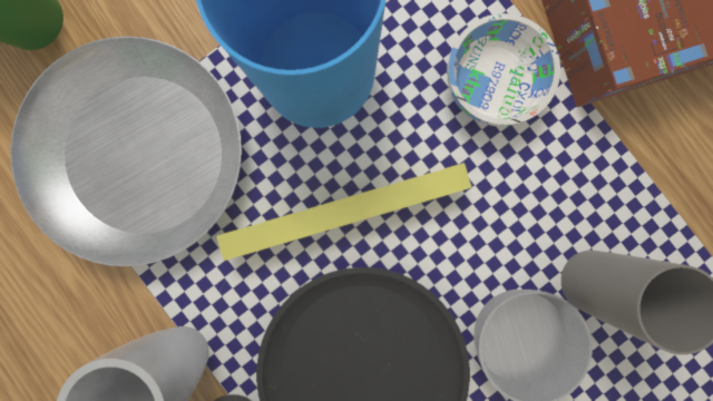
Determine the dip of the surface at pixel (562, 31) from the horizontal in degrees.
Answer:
90°
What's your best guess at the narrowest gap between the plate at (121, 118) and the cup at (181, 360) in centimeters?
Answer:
5.0 centimeters
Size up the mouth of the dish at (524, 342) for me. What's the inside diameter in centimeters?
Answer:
8.1 centimeters
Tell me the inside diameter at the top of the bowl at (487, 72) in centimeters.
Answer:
7.6 centimeters
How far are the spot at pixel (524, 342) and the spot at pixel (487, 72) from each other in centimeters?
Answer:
22.1 centimeters
